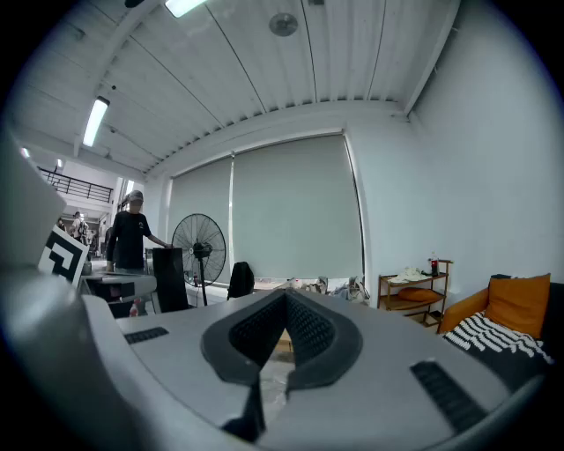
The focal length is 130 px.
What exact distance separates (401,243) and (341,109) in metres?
1.798

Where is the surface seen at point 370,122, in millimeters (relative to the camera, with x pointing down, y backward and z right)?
(-1368, -1328, 1135)

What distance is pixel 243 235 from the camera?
179.4 cm

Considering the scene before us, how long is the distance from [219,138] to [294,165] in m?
1.314

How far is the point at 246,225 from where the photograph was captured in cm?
180.0

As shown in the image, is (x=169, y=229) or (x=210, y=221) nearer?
(x=210, y=221)

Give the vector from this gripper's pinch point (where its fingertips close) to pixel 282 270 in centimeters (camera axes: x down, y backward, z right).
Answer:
(51.6, -151.7, -2.6)

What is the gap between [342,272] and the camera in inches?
57.09

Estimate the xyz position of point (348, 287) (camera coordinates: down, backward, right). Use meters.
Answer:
(0.667, -1.282, 0.682)

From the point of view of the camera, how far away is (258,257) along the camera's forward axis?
1.714 metres

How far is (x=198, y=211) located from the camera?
2.055 metres

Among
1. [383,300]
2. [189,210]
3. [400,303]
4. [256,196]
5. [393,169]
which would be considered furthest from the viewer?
[189,210]

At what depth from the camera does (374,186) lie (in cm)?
126.1

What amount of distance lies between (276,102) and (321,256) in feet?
6.968

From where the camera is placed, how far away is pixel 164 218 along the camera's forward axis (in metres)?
2.253

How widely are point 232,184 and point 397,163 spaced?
7.450 feet

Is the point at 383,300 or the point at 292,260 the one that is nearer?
the point at 383,300

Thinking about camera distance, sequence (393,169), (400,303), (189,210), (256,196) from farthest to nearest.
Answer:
1. (189,210)
2. (256,196)
3. (393,169)
4. (400,303)

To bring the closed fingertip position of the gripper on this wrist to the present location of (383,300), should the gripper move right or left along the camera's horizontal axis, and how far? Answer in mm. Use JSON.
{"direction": "right", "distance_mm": 995}

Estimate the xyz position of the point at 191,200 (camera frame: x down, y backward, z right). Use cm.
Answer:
(-46.5, -213.7, -171.5)

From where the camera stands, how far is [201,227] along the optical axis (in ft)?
4.241

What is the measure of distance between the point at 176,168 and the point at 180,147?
0.466 m

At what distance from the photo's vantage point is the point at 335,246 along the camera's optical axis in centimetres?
150.2

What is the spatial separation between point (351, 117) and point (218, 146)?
2066 millimetres

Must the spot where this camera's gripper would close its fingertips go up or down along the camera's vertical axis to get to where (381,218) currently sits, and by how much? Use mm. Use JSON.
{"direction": "up", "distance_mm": 124}

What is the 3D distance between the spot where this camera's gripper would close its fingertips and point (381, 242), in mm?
1479
